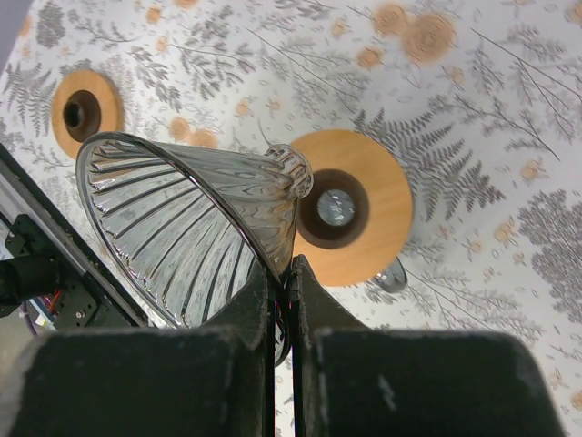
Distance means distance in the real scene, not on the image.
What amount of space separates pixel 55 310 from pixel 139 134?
0.31m

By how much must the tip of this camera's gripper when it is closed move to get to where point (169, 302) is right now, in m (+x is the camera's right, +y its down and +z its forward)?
(-0.059, 0.025, 0.032)

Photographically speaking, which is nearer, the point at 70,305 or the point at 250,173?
the point at 250,173

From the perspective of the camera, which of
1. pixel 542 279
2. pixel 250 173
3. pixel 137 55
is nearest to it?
pixel 250 173

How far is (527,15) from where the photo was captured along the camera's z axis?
0.994 feet

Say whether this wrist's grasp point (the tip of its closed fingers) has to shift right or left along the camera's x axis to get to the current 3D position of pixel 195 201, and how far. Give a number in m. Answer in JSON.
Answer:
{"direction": "left", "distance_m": 0.044}

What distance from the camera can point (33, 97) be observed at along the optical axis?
20.48 inches

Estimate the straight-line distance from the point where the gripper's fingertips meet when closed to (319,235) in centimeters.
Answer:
13.4

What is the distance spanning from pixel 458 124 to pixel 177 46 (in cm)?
33.0

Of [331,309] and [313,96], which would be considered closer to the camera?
[331,309]

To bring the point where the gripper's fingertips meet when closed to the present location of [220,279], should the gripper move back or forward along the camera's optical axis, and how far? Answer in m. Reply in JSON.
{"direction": "forward", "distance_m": 0.033}

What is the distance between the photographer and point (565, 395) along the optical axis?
32.2 cm

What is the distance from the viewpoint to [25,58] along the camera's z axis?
517 millimetres

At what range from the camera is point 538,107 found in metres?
0.31

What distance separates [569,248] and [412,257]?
132mm

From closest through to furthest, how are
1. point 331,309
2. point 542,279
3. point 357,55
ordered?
point 331,309 < point 542,279 < point 357,55

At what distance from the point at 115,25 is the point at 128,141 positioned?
0.43 m

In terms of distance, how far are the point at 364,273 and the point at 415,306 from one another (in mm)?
128

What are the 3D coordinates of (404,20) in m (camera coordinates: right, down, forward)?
(0.110, -0.190, 0.337)

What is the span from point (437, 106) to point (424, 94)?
0.057ft

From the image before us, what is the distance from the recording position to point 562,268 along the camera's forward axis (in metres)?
0.31

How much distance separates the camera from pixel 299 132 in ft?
1.26

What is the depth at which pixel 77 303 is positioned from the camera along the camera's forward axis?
0.52 metres

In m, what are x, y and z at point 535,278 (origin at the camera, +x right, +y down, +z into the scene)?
(0.224, 0.053, 0.321)

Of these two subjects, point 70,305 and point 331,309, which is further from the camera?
point 70,305

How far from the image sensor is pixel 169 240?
0.18m

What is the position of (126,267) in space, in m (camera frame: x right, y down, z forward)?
(-0.081, 0.024, 0.177)
